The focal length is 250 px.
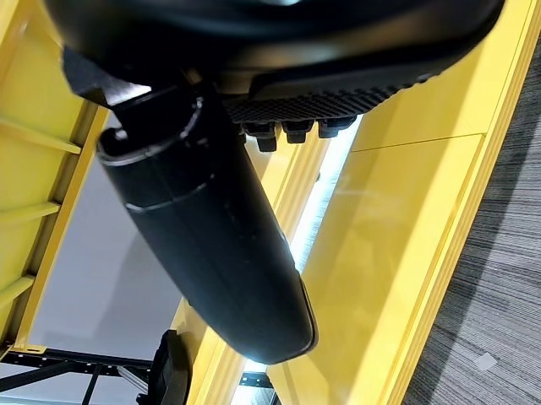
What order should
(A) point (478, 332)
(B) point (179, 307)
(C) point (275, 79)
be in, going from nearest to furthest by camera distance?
(C) point (275, 79), (A) point (478, 332), (B) point (179, 307)

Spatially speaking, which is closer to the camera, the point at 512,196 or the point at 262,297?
the point at 262,297

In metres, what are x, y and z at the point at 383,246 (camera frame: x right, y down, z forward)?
(0.298, 0.100, 0.666)

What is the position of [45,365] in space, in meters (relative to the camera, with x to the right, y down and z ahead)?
(-0.611, 0.430, 0.682)

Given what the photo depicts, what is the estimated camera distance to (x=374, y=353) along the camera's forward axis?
0.58 metres

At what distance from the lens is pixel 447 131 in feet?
2.04

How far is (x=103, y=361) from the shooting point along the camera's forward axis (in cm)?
74.7

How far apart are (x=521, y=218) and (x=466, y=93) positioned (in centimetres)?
32.8

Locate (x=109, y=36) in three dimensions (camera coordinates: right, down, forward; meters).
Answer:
(-0.028, -0.030, 0.045)

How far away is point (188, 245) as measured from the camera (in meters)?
0.06

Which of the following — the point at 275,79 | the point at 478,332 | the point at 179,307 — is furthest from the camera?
the point at 179,307

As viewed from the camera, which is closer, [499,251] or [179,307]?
[499,251]

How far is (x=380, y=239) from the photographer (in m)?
0.68

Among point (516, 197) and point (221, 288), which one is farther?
point (516, 197)

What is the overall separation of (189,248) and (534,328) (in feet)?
2.52

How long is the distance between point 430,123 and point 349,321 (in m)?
0.56

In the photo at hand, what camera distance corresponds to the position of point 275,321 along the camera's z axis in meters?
0.08

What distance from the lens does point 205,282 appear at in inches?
2.62

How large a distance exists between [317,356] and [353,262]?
0.947ft

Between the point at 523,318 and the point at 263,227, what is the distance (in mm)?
759

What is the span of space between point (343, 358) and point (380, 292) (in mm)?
199

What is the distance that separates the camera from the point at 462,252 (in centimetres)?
68.0

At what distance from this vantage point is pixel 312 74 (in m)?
0.05
